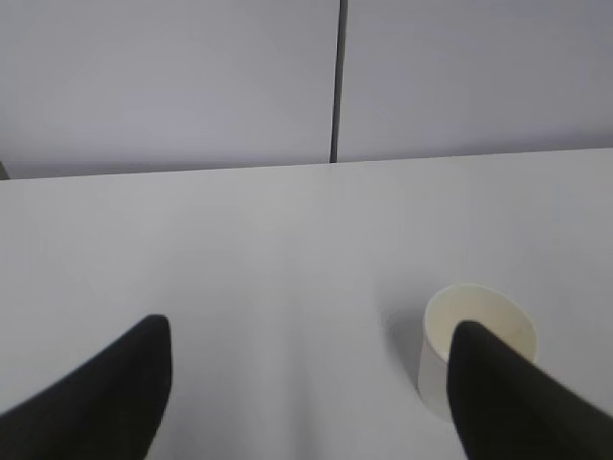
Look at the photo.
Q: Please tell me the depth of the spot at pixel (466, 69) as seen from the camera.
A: 509 mm
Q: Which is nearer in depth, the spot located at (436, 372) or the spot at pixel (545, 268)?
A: the spot located at (436, 372)
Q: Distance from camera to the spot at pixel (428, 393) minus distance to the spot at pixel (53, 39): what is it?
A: -106 mm
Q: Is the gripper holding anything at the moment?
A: No, nothing is held between the two dark gripper fingers.
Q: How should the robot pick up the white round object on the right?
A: Open the fingers around its sides and close them gently so it isn't crushed or knocked over.
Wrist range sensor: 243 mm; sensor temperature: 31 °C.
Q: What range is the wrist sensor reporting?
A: The wrist range sensor reports 243 mm.
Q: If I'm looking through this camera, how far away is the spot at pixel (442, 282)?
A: 437 mm
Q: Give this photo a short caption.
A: Gripper above a nearly empty white table
